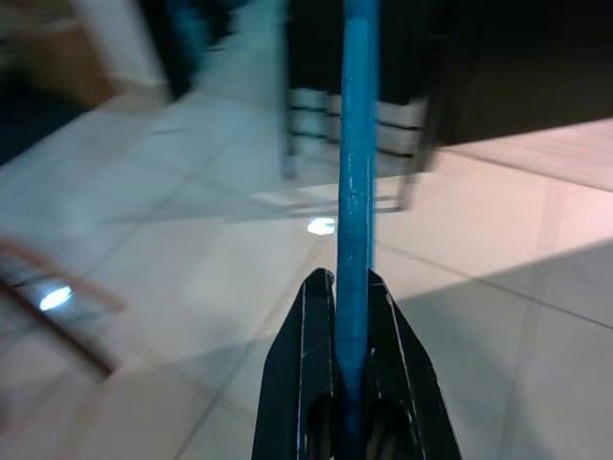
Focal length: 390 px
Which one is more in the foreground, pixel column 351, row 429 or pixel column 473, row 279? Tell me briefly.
Going with pixel column 351, row 429.
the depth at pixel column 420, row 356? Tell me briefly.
Roughly 2.9 inches.
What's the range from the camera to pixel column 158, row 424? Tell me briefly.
Depth: 34.0 inches.
